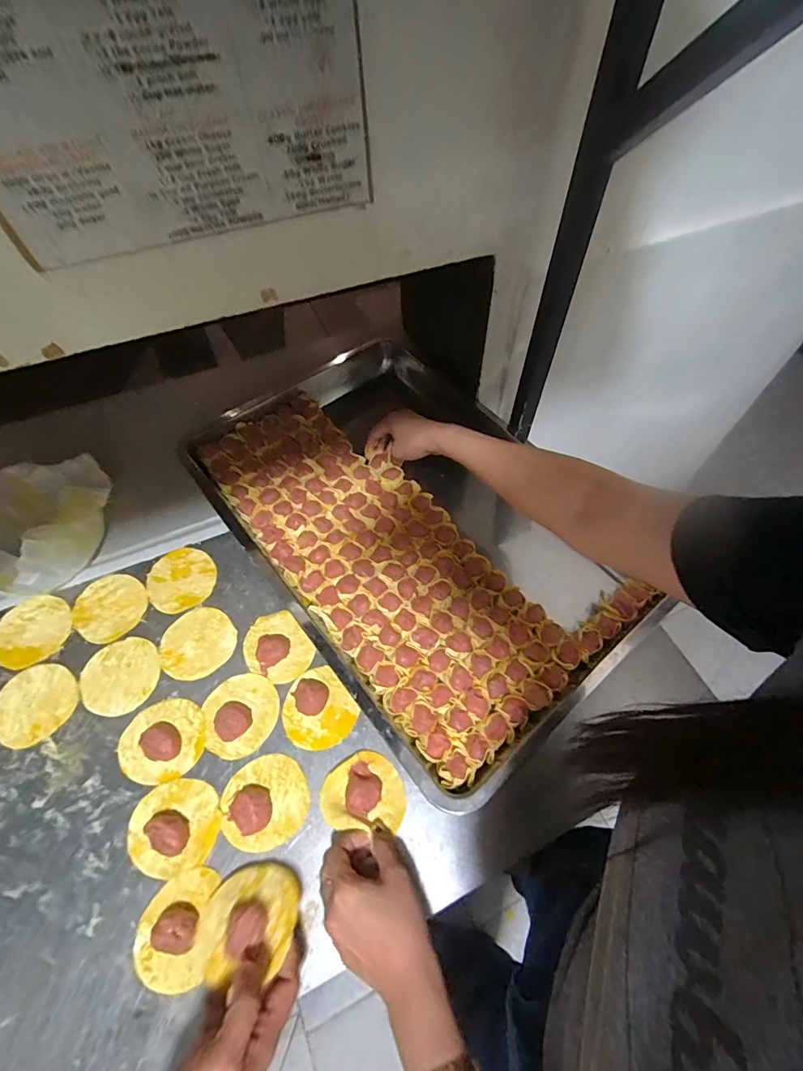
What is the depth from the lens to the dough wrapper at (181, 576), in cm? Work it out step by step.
Opposite edges: (146, 580), (217, 580)
True size parallel to the image plane ≈ 9.1 cm
Size in the image = 217 - 146 = 71 px
Focal length ≈ 460 px
Depth = focal length * true size / size in the image = 460 * 9.1 / 71 = 59.0 cm
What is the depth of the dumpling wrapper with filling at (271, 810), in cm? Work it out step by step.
Opposite edges: (266, 754), (266, 853)
True size parallel to the image plane ≈ 9.7 cm
Size in the image = 853 - 754 = 99 px
Depth = focal length * true size / size in the image = 460 * 9.7 / 99 = 45.1 cm
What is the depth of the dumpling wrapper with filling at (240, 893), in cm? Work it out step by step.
Opposite edges: (263, 860), (264, 984)
True size parallel to the image plane ≈ 10.7 cm
Size in the image = sqrt((264 - 263)^2 + (984 - 860)^2) = 124 px
Depth = focal length * true size / size in the image = 460 * 10.7 / 124 = 39.7 cm
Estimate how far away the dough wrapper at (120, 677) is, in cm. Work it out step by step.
Opposite edges: (79, 676), (160, 676)
True size parallel to the image plane ≈ 9.2 cm
Size in the image = 160 - 79 = 81 px
Depth = focal length * true size / size in the image = 460 * 9.2 / 81 = 52.2 cm
